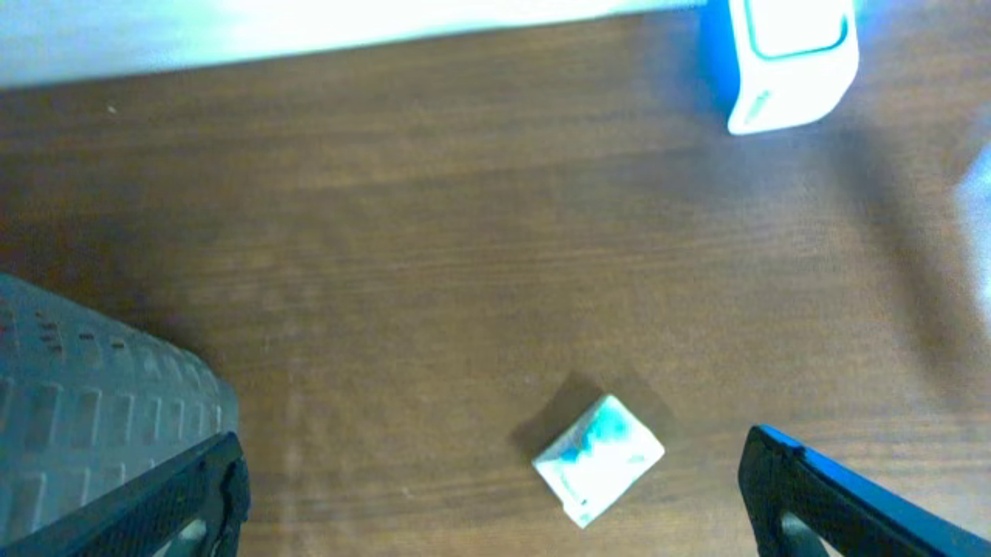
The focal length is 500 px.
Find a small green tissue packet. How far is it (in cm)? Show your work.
Pixel: (607, 449)
Opposite edges: (558, 496), (637, 421)
Size in pixels = sqrt((637 - 558)**2 + (496 - 421)**2) = 109 px
Physical size ~ 7.3 cm
Distance = focal length * physical size / size in pixels = 500 * 7.3 / 109 = 33.5 cm
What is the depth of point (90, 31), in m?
0.452
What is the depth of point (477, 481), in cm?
36.6
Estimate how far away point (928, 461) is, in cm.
35.0
